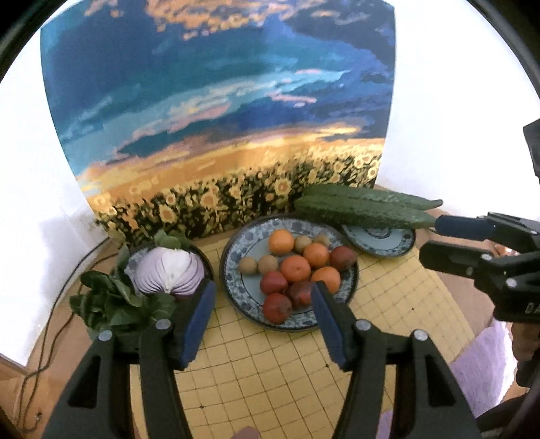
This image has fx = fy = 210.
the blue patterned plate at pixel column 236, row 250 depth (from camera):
28 cm.
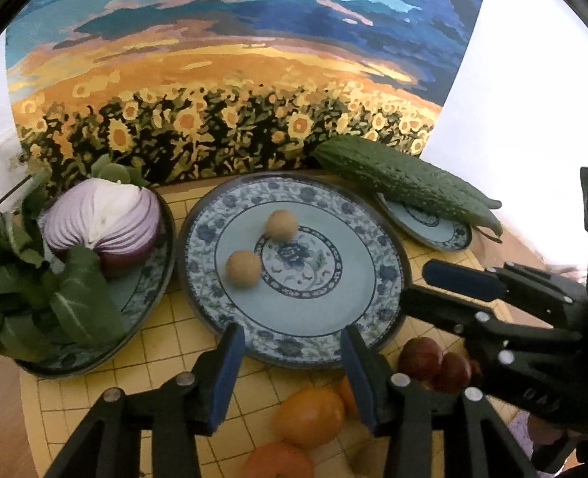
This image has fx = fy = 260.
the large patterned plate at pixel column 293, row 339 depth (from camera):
14 cm.
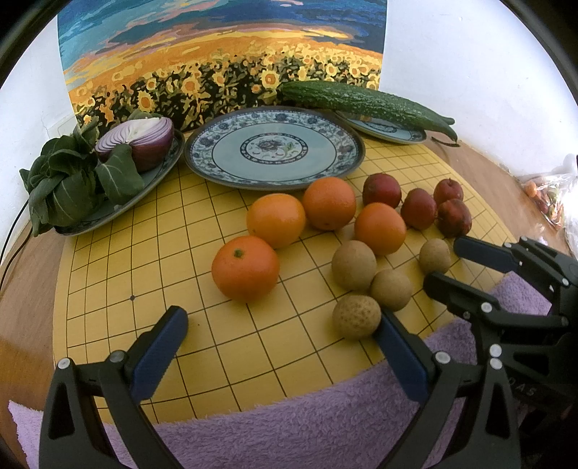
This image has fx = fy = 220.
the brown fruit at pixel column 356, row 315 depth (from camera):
9 cm.
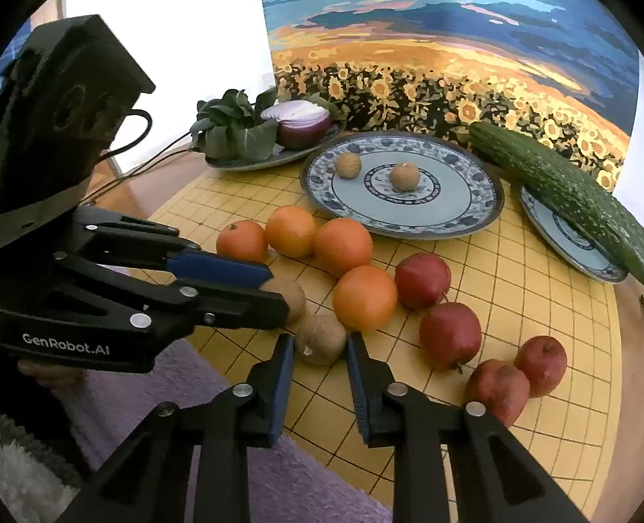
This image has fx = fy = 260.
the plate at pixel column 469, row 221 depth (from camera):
16 cm.
